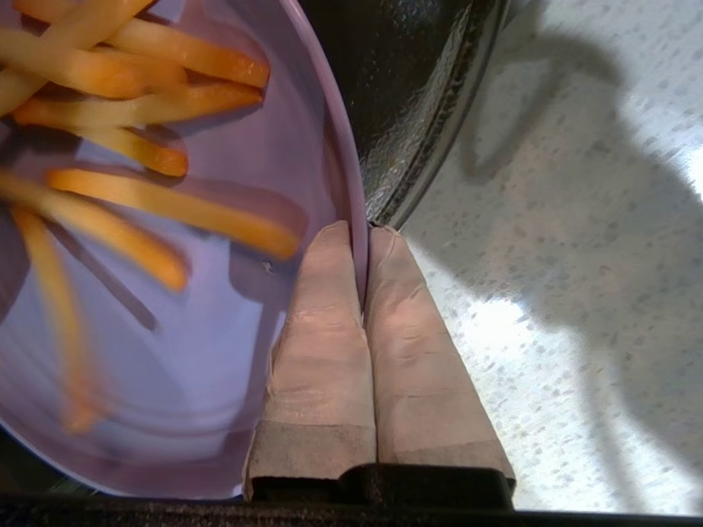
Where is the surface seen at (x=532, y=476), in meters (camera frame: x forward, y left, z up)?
(0.219, -0.081, -0.096)

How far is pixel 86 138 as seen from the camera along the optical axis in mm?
166

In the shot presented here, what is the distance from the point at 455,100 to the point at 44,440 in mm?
195

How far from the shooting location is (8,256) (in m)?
0.178

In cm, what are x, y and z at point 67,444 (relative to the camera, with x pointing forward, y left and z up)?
(16.4, 10.4, -6.7)

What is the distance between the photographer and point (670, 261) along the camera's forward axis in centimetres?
16.8

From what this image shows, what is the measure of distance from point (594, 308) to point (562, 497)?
9.4 centimetres

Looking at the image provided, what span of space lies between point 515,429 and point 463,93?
14.4cm

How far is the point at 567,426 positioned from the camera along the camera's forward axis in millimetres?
203

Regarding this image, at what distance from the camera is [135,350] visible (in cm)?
17.8

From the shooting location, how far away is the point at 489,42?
0.163 m

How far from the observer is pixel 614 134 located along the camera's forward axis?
0.529 feet

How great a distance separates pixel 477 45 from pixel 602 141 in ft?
0.172

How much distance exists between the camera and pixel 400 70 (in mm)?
175

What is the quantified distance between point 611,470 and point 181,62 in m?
0.222

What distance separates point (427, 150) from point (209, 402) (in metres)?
0.126

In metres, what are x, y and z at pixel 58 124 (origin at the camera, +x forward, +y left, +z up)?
(0.163, 0.107, 0.050)

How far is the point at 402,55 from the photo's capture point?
0.173 meters
